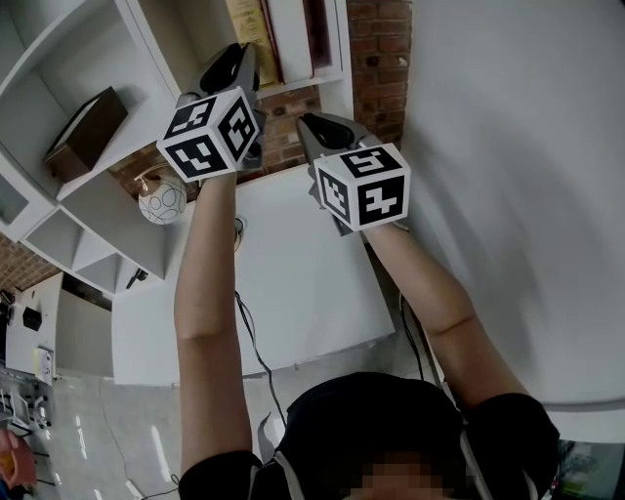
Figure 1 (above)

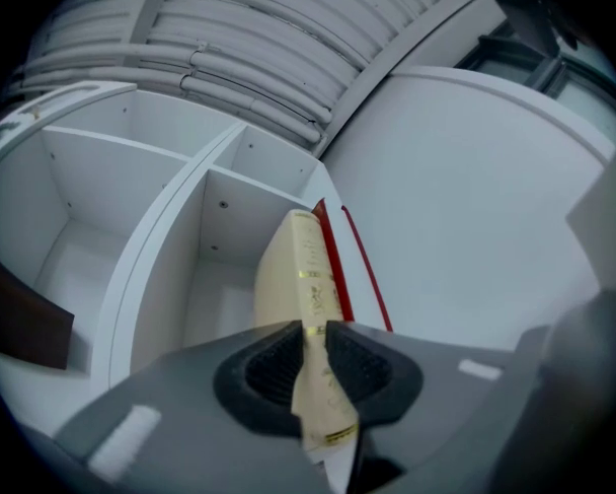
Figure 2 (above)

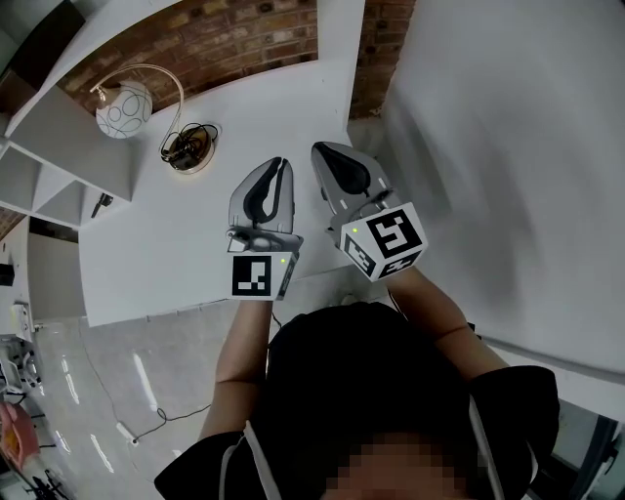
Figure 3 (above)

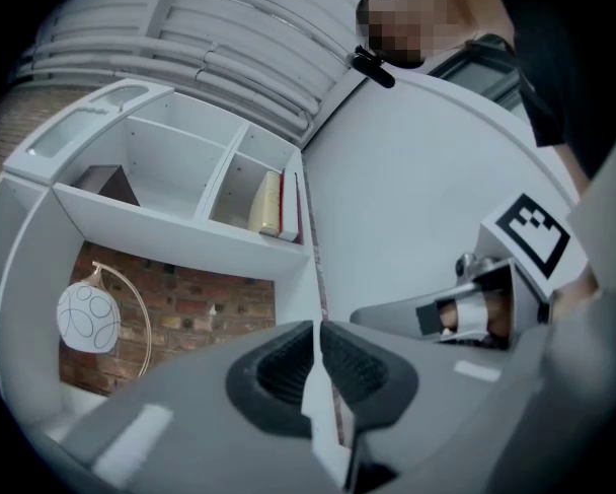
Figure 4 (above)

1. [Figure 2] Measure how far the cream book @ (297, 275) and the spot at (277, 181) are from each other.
49.1 cm
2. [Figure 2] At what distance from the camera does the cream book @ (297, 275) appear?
13.2 cm
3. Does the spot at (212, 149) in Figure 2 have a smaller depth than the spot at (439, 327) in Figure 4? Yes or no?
no
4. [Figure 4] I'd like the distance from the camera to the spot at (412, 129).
53.8 cm
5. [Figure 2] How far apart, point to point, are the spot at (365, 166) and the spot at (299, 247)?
85.7 cm
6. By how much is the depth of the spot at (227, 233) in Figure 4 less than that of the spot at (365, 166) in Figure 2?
47.6 cm
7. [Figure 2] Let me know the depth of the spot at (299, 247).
14.4 cm
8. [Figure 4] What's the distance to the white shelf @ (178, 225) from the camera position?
25.3 cm
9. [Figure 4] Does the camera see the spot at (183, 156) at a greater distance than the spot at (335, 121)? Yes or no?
no
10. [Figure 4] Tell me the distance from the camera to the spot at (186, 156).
40.1 cm
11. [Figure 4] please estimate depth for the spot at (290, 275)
50.2 cm
